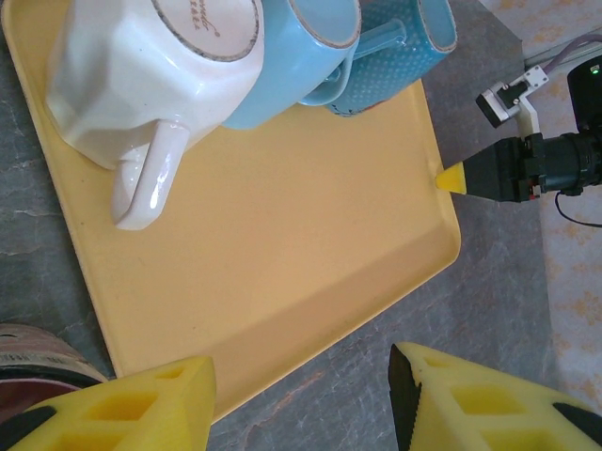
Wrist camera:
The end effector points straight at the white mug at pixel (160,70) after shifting 52 mm to the left and 65 mm up.
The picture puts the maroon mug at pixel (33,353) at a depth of 105 mm.
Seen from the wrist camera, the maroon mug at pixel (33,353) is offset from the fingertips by 77 mm to the left.
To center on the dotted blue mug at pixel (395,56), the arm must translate right.
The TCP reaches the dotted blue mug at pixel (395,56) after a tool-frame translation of 69 mm to the right, 67 mm up and 232 mm forward.
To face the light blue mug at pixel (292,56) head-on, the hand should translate 6 mm to the left and 68 mm up.
